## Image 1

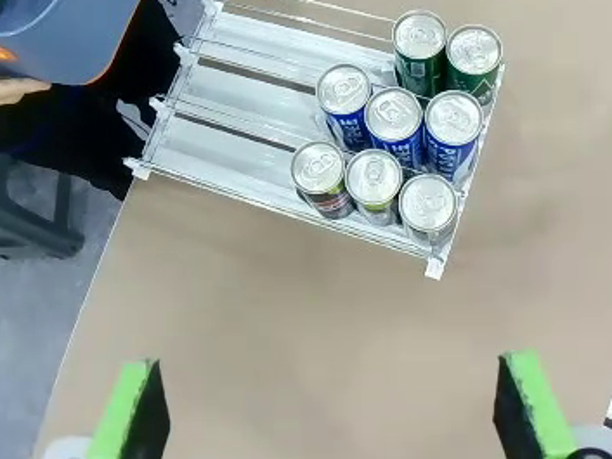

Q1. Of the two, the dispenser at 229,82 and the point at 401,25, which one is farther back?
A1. The dispenser at 229,82.

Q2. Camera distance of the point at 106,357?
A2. Approx. 70 centimetres.

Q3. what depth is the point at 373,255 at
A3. Approx. 67 centimetres.

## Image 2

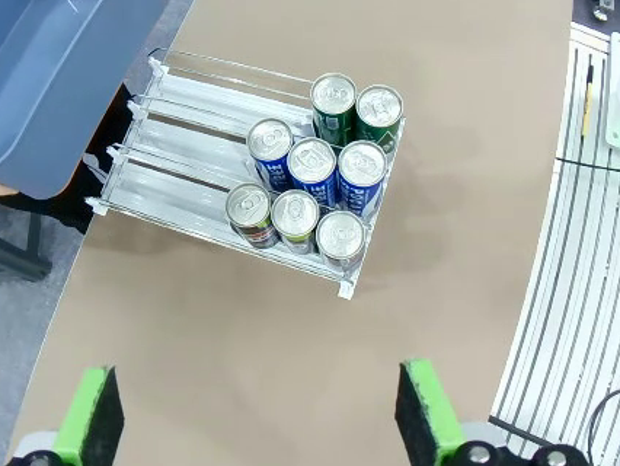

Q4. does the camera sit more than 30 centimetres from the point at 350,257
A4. Yep.

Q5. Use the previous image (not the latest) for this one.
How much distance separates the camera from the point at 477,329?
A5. Approx. 63 centimetres.

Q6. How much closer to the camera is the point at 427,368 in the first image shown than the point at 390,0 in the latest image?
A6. 12 centimetres.

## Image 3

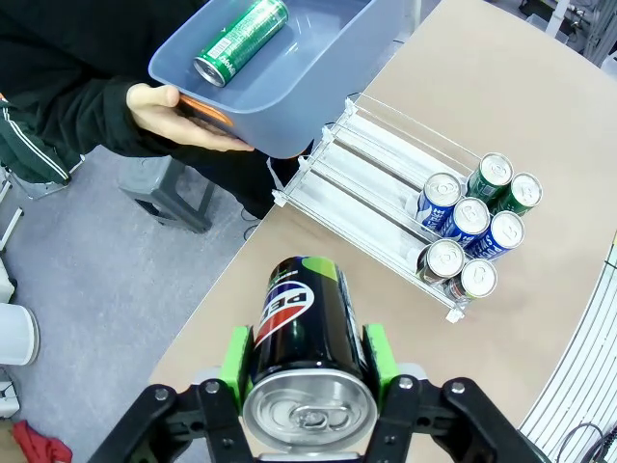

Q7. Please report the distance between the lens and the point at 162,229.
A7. Approx. 168 centimetres.

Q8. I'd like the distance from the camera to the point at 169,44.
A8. Approx. 34 centimetres.

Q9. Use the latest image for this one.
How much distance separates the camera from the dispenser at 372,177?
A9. Approx. 61 centimetres.

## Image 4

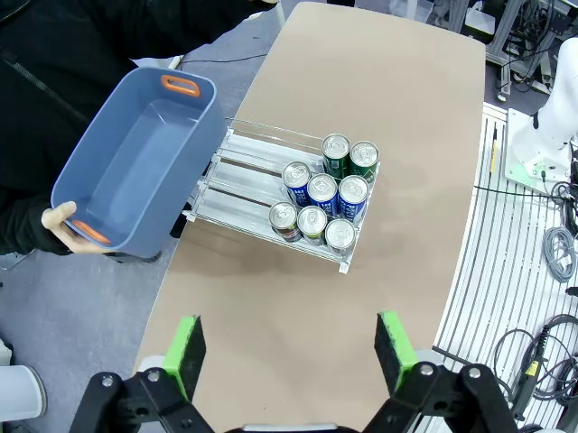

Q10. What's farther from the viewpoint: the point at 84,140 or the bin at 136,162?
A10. The bin at 136,162.

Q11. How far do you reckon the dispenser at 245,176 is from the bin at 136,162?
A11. Approx. 25 centimetres.

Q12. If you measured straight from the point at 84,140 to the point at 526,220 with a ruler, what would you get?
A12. Approx. 105 centimetres.

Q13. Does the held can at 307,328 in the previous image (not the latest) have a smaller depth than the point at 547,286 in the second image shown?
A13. Yep.

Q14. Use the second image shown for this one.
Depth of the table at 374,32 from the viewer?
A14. Approx. 74 centimetres.

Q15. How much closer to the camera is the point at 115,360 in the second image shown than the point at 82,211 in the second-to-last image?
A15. 114 centimetres.

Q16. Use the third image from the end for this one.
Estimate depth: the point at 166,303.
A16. Approx. 67 centimetres.

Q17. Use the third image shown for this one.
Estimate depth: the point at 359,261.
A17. Approx. 58 centimetres.

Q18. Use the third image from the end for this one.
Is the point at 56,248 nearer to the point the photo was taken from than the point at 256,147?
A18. Nope.

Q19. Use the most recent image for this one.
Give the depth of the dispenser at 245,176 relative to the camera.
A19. Approx. 73 centimetres.

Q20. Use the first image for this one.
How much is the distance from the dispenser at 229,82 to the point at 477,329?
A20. Approx. 40 centimetres.

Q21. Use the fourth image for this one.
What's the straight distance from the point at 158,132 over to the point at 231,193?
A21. Approx. 22 centimetres.

